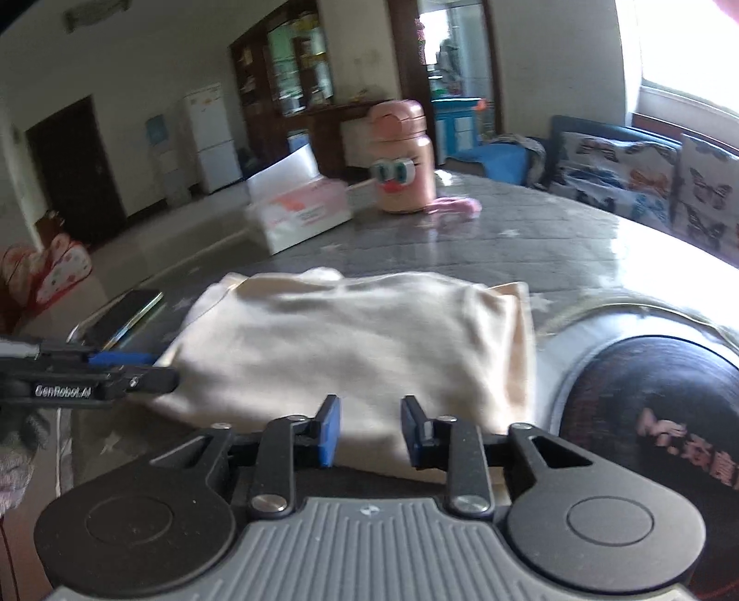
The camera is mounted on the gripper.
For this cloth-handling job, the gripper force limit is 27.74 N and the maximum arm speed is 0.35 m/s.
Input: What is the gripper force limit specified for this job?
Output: 27.74 N
Input: The dark round plate at (656, 416) — depth? Roughly is fine.
Output: 16 centimetres
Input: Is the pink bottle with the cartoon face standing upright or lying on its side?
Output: Standing upright
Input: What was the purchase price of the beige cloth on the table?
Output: Cannot be determined from the photo
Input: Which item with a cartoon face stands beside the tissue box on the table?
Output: A pink bottle stands next to the tissue box.
